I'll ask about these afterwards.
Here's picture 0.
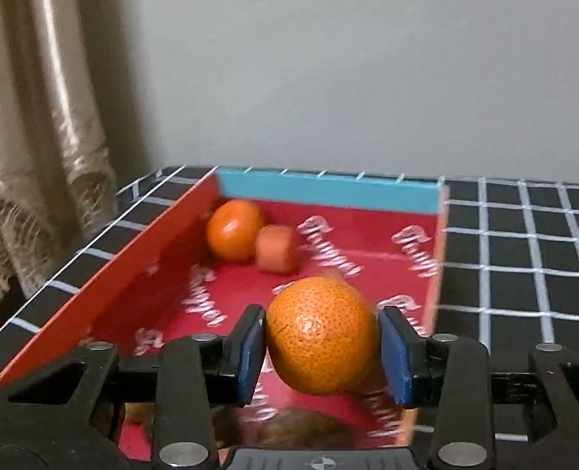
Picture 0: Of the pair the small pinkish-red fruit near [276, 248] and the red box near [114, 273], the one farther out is the small pinkish-red fruit.
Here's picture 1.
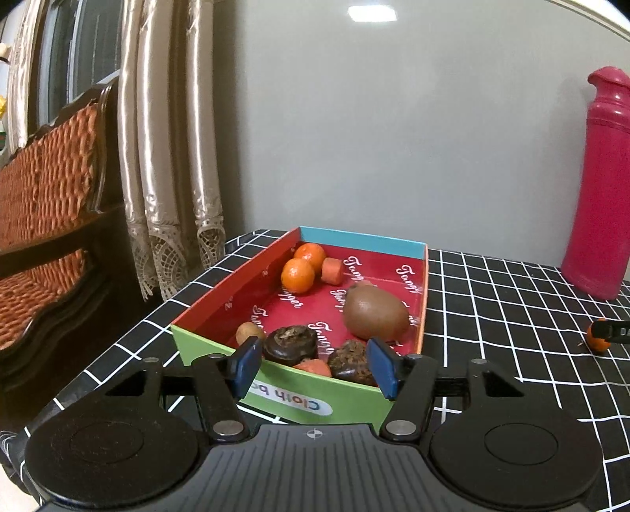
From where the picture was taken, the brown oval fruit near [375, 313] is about 24.3 cm away.
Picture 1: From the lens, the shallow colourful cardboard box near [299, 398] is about 16.6 cm away.
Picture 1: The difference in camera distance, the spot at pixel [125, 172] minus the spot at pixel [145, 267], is -7.8 cm.
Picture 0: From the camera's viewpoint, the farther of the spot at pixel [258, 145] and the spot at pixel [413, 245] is the spot at pixel [258, 145].
